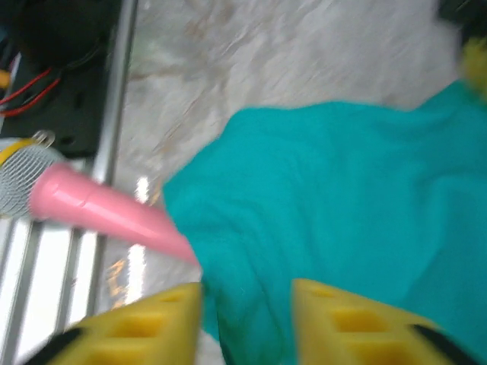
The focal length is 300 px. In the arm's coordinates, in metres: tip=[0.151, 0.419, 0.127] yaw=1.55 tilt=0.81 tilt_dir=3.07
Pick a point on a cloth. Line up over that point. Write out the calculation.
Cloth: at (342, 190)
Going straight down, the gripper lands at: (240, 295)
Offset right in the image ≈ 0.074 m
Offset up in the image ≈ 0.068 m
Image right, in the arm's axes = (cos(yaw), sin(yaw)) = (cos(1.55), sin(1.55)) = (0.021, 1.000)
Image up, in the arm's axes = (-sin(yaw), cos(yaw)) = (-1.000, 0.021)
Move = offset right · image right + offset up · image up = 0.074 · (0.021, 1.000) + 0.068 · (-1.000, 0.021) = (-0.066, 0.075) m
New position = tip + move = (0.151, 0.419) + (-0.066, 0.075) = (0.085, 0.494) m
Length of the move = √((-0.066)² + 0.075²) = 0.100 m
Lined up already (within 0.02 m)? 0.100 ≥ 0.02, so no
